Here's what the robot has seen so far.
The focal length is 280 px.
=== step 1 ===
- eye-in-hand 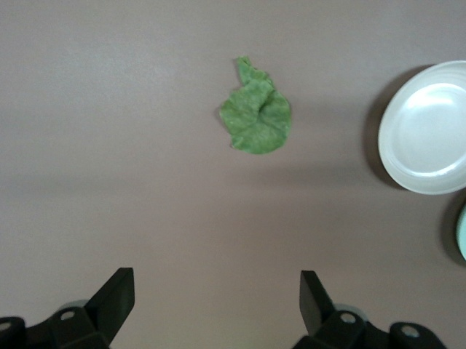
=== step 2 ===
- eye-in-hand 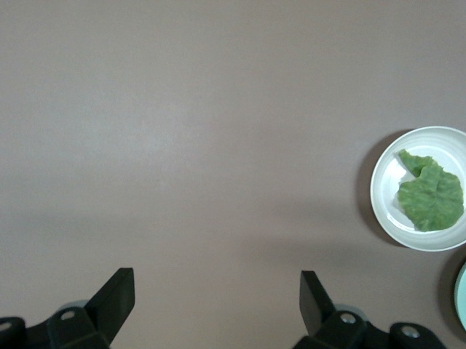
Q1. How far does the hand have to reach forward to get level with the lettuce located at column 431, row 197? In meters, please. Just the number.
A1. 0.282

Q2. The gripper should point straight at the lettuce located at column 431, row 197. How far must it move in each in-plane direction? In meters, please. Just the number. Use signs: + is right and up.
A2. (0.321, 0.006)

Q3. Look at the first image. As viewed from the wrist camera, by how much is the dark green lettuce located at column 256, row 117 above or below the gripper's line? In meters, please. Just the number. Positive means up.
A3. 0.128

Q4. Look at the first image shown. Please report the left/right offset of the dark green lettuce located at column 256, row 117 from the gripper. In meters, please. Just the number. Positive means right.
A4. 0.041

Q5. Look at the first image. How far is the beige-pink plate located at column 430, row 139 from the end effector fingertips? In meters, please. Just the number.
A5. 0.431

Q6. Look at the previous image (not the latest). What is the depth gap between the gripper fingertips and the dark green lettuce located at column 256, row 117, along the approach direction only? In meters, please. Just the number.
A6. 0.264

